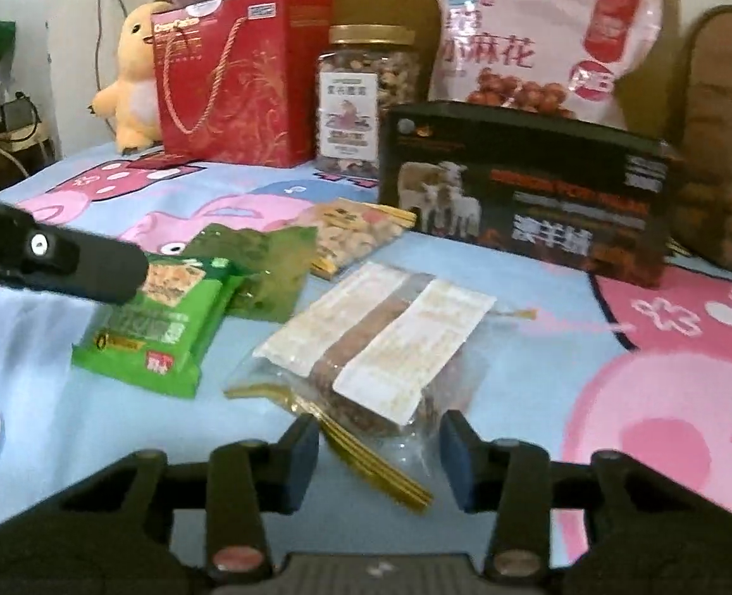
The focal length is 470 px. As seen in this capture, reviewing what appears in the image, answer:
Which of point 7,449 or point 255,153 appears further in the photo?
point 255,153

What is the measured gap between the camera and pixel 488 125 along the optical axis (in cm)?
26.9

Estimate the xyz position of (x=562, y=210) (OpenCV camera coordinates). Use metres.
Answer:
(0.119, -0.054, 0.267)

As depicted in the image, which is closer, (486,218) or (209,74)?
(486,218)

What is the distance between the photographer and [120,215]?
1.206 ft

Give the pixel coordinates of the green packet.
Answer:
(156, 324)

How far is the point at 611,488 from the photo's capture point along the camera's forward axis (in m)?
0.071

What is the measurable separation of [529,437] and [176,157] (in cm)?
51.0

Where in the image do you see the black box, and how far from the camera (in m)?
(529, 188), 0.272 m

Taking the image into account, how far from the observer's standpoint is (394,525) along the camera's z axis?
0.132 meters

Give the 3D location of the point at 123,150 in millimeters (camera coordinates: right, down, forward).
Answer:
(-351, -215, 596)

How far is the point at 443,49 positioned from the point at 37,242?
429mm

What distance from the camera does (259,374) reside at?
7.39 inches

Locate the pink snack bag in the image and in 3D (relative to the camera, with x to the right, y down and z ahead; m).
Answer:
[545,42], at (0.164, -0.237, 0.368)

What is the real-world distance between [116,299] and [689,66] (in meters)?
0.512

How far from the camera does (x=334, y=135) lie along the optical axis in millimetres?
451

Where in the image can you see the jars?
[368,96]

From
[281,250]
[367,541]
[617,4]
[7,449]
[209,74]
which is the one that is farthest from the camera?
[209,74]

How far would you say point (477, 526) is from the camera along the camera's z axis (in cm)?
13.1

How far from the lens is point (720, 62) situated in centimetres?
32.1

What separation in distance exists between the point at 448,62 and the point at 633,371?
0.357 m

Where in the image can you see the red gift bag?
(235,77)
